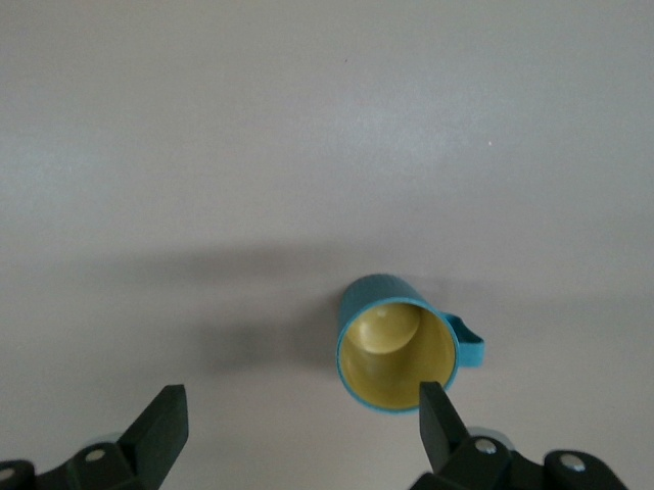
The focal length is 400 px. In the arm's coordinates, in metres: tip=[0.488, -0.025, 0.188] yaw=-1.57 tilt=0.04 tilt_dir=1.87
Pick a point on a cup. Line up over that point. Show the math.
Cup: pixel (399, 342)
Spot straight below the gripper: (322, 286)
Offset right in the image ≈ 0.068 m
Offset up in the image ≈ -0.051 m
Image right, in the arm's axes = (cos(yaw), sin(yaw)) = (cos(-1.57), sin(-1.57)) = (0.001, -1.000)
Image up, in the arm's axes = (-sin(yaw), cos(yaw)) = (1.000, 0.001)
Move = offset right × image right + offset up × image up = 0.068 × (0.001, -1.000) + (-0.051) × (1.000, 0.001) = (-0.051, -0.068) m
New position = tip + move = (0.488, -0.025) + (-0.051, -0.068) = (0.437, -0.093) m
Distance to move = √((-0.051)² + (-0.068)²) = 0.085 m
Lined up before moving (within 0.02 m)? 0.085 ≥ 0.02, so no
